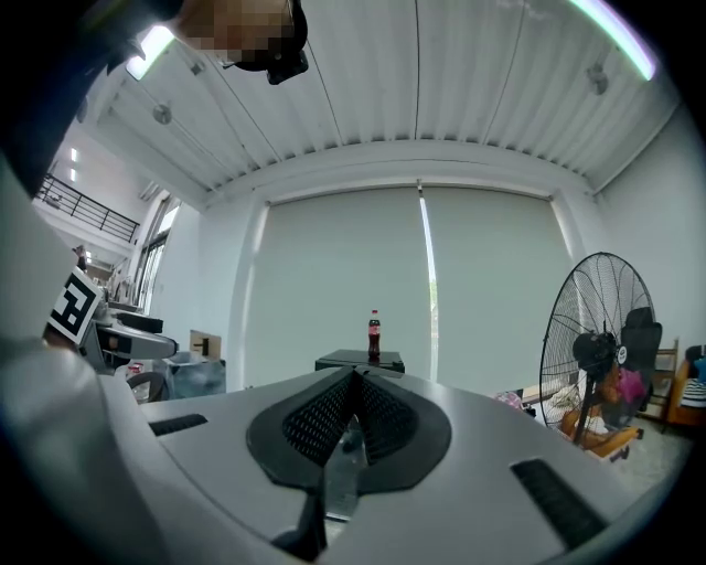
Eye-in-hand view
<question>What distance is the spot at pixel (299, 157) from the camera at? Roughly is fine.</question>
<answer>152 centimeters</answer>
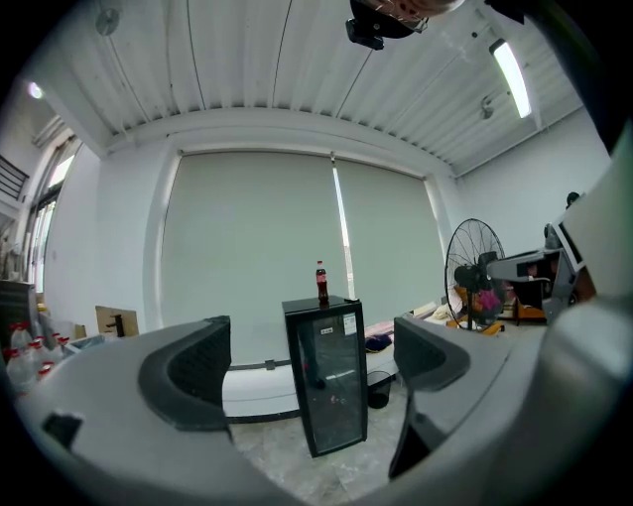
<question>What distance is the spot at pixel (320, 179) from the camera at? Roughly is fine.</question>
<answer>152 centimeters</answer>
